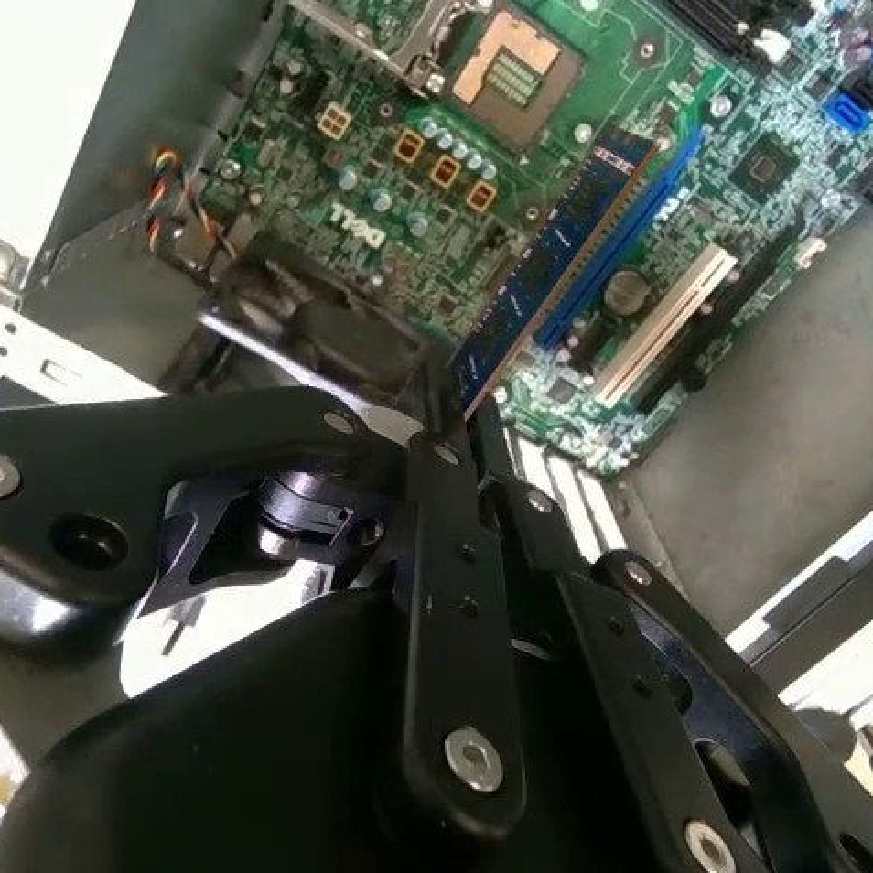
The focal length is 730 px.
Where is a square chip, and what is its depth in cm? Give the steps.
Position in the image: (767, 165)
Opposite edges: (747, 154), (782, 184)
Apparent span = √((782 − 747)² + (184 − 154)²) = 46 px
Actual span ≈ 2.1 cm
Distance from the camera = focal length × actual span ÷ apparent span = 730 × 2.1 ÷ 46 = 33.3 cm
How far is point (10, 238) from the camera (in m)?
0.178
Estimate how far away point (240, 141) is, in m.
0.300
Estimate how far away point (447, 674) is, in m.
0.071
